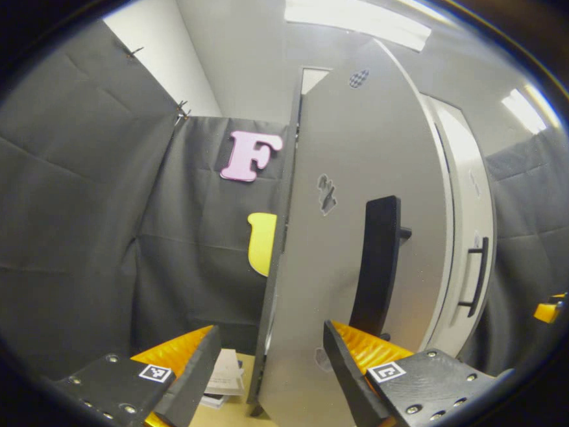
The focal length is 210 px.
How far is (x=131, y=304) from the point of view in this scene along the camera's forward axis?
2.493 feet

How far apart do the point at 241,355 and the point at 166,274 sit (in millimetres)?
654

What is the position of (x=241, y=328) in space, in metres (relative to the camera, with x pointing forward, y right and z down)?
(0.928, -0.219, 0.694)

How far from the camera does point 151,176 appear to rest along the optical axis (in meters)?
0.994

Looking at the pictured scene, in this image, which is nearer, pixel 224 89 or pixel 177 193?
pixel 177 193

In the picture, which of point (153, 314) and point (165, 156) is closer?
point (153, 314)

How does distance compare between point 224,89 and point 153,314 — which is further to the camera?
point 224,89

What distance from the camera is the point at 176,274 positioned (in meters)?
0.916

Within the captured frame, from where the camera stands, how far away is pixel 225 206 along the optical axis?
1.108 metres

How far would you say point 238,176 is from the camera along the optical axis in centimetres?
118.1

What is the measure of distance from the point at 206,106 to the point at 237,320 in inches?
110.09

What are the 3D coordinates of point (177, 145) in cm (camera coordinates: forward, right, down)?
(113.2, -66.8, -50.3)

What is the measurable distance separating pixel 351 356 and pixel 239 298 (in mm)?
1014

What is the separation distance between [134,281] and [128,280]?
4.5 cm

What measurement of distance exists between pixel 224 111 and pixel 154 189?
8.652 ft

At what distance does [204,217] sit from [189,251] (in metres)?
0.223

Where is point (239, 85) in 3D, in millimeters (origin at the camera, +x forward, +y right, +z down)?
(2345, -570, -2056)

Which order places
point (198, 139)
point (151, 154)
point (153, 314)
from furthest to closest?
point (198, 139), point (151, 154), point (153, 314)

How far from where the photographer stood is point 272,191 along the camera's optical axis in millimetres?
1195

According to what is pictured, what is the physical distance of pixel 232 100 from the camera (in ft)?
8.775

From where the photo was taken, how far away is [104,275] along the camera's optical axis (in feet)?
2.045

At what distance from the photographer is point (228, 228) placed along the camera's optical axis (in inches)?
42.30

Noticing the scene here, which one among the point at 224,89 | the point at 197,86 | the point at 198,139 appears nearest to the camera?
the point at 198,139
